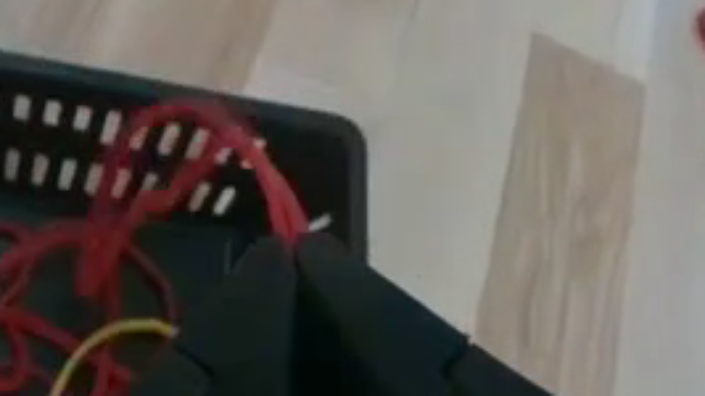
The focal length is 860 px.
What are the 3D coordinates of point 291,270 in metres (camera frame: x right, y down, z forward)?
(-0.007, 0.008, 0.094)

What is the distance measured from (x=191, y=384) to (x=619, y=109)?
10.57 inches

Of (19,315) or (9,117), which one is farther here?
(19,315)

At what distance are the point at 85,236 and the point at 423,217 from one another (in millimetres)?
103

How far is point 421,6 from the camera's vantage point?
0.29 meters

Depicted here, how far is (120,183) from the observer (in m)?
0.20

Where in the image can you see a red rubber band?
(159, 170)

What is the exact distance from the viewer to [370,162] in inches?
10.38

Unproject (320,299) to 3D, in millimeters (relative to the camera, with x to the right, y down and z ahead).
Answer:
(-4, 10, 87)

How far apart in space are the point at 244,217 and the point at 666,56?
18.3cm

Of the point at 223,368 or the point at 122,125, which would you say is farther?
the point at 122,125

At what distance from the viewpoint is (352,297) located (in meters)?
0.09

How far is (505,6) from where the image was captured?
0.31m

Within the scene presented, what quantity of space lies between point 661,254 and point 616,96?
57mm

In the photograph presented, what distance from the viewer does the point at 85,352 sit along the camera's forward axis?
0.674 feet

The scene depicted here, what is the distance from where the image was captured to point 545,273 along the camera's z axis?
10.85 inches

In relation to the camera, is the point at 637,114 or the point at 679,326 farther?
the point at 637,114

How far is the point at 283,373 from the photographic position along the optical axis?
7.1 centimetres
